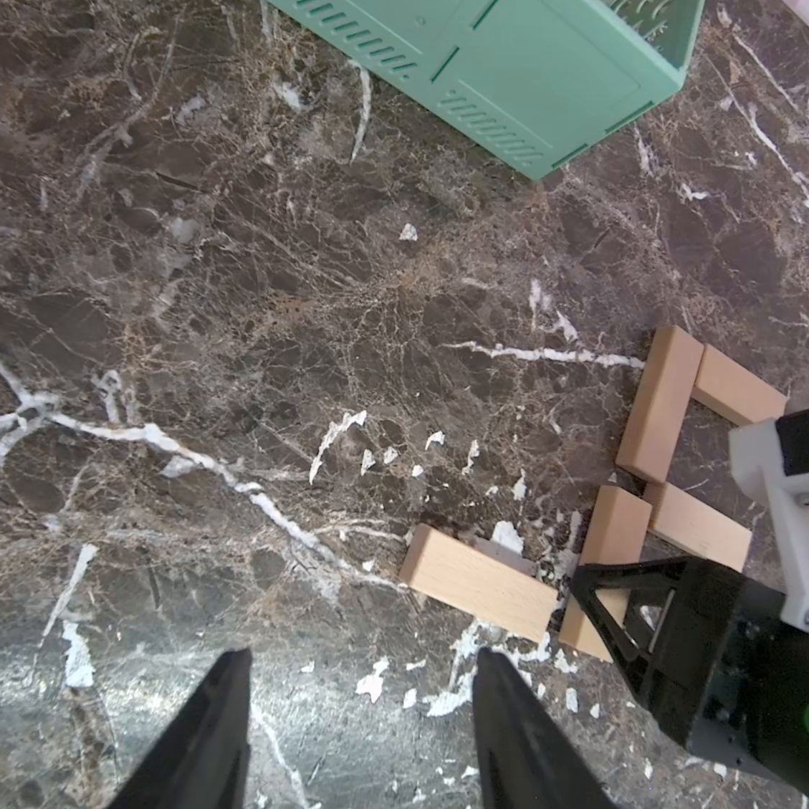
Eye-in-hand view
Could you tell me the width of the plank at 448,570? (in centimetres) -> 2.9 cm
